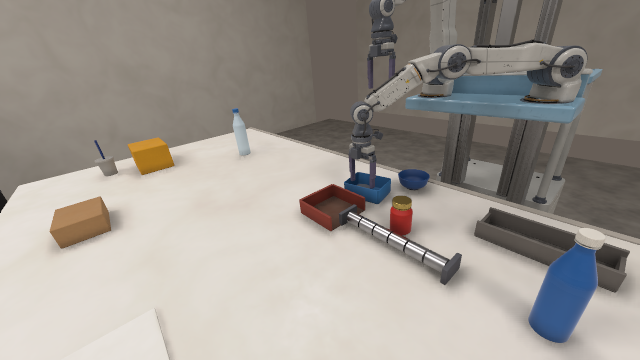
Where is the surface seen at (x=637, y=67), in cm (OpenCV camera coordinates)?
(379.8, -134.6, 302.3)

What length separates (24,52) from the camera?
9.111ft

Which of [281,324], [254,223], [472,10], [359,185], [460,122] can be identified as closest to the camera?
[281,324]

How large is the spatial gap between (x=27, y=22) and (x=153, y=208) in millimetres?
3565

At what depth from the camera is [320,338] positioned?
0.469 metres

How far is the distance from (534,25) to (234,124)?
452.3 centimetres

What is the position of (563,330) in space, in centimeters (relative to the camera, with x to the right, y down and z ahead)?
(39.6, 24.5, 41.1)

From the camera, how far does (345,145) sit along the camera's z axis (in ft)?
13.289

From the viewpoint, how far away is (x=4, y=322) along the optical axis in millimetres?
562

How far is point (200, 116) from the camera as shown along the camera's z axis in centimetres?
411.2

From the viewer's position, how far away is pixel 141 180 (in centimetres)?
125.2

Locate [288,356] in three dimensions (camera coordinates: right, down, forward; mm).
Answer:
(-56, 311, 446)

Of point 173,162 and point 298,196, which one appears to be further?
point 173,162

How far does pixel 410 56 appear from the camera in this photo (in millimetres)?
5044

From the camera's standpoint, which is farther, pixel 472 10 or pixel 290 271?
pixel 472 10

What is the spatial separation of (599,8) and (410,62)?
428.2 cm

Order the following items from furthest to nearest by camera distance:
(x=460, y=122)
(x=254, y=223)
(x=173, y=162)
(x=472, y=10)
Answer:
(x=472, y=10)
(x=173, y=162)
(x=460, y=122)
(x=254, y=223)

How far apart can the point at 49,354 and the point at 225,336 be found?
340mm

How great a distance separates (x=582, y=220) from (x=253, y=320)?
2577 millimetres

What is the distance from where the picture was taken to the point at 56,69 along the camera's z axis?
2963 millimetres

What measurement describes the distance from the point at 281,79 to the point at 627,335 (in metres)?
5.101

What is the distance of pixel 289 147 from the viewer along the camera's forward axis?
152.7 centimetres

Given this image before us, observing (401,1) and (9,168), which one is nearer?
(401,1)
